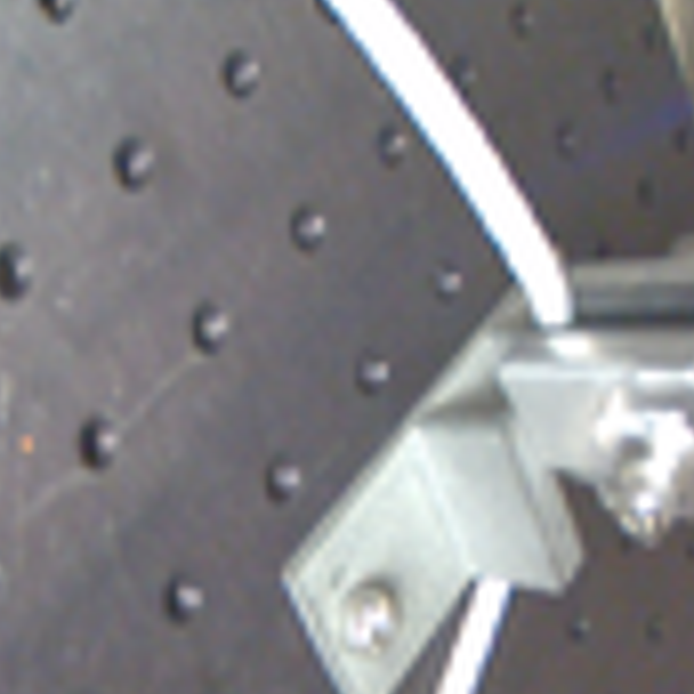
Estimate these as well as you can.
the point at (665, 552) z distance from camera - 21 centimeters
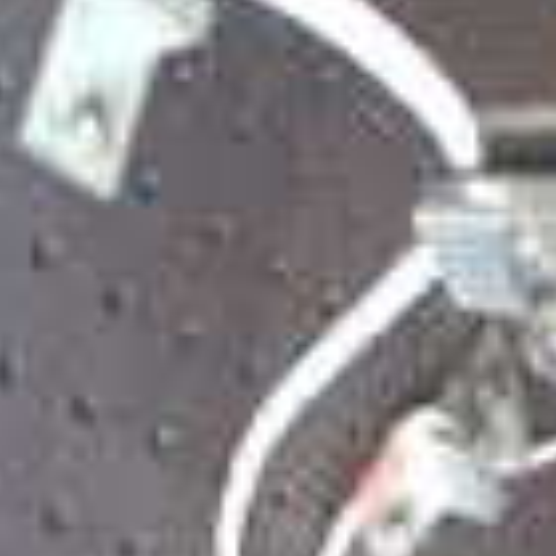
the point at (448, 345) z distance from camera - 30 centimeters
